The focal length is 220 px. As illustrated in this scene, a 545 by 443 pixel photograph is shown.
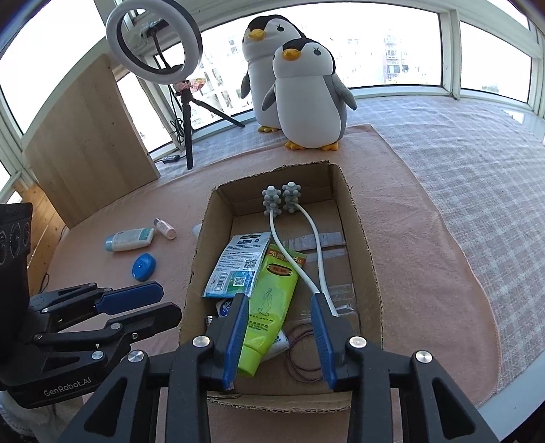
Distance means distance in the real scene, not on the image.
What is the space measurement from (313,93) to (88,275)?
2.017 ft

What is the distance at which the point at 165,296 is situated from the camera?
287 mm

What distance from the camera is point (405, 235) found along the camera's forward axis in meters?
0.242

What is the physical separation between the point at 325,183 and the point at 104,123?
58.3 cm

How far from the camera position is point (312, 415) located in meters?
0.147

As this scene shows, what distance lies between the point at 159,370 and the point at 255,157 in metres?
0.429

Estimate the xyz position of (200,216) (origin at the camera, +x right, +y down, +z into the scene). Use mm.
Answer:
(-125, -10, 377)

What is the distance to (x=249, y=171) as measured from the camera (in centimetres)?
42.0

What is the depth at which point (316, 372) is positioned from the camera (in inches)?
6.79

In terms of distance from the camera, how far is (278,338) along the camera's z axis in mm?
177

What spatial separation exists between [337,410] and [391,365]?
86mm

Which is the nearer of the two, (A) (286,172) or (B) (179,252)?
(A) (286,172)

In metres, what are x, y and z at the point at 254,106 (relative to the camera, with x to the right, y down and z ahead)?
(-0.043, -0.276, 0.480)

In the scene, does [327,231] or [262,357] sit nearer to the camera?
[262,357]

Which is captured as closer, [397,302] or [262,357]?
[262,357]

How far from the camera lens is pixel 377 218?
271mm

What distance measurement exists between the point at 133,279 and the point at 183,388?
0.359 metres

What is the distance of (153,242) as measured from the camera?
1.229ft

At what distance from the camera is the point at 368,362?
2.35 inches

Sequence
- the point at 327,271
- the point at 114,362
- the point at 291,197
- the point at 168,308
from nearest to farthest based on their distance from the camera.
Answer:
the point at 114,362, the point at 168,308, the point at 327,271, the point at 291,197

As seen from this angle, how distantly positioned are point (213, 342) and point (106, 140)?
0.644 m

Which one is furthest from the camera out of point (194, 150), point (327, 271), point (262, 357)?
point (194, 150)

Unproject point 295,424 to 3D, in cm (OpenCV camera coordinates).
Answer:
(2.1, 19.1, 14.4)
